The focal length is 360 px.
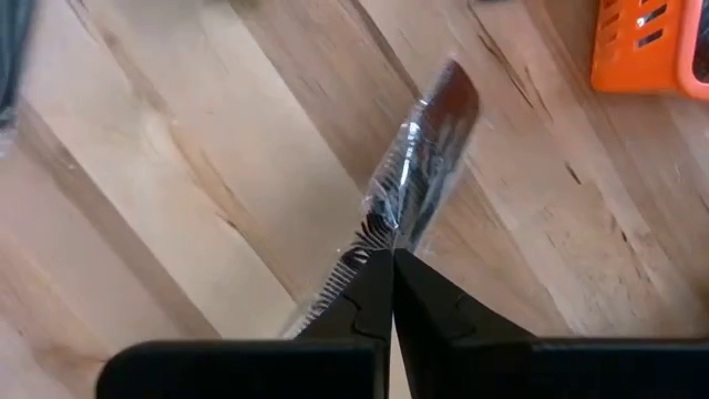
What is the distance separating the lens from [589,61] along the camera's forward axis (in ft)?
0.508

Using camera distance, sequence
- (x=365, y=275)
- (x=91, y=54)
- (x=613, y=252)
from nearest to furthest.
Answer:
(x=365, y=275)
(x=91, y=54)
(x=613, y=252)

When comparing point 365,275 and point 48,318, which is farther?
point 48,318

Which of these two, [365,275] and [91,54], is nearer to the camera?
[365,275]

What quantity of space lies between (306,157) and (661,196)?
16.5cm

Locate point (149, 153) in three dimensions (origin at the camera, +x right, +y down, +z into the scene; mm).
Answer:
(-88, -19, 147)

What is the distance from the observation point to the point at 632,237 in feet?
0.549

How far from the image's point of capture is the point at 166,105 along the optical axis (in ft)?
0.477

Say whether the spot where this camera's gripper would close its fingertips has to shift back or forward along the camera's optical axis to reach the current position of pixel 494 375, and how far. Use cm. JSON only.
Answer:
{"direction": "back", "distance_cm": 6.6}

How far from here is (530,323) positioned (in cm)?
17.1

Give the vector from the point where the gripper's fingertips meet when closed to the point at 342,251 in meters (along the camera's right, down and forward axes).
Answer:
(-0.019, 0.004, 0.049)

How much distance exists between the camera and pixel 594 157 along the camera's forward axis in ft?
0.529

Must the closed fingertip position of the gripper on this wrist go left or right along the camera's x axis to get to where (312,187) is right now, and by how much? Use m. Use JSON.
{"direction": "left", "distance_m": 0.031}

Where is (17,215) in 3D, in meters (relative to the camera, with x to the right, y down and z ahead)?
(-0.143, 0.006, 0.147)

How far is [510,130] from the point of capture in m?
0.157

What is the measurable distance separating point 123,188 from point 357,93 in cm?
10.5

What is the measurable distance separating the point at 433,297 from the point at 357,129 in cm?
9.6

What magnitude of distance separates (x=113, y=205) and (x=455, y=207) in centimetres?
14.6

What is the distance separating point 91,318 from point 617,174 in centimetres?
24.3

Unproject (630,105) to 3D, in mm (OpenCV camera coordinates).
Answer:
(121, -42, 159)

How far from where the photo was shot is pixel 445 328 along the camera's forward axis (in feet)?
0.200

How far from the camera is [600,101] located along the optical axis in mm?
158

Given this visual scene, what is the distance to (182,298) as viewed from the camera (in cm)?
15.6

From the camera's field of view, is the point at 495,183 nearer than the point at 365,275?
No

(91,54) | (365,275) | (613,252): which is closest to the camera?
(365,275)

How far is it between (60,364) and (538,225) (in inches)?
8.75

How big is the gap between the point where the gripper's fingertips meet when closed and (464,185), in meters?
0.065
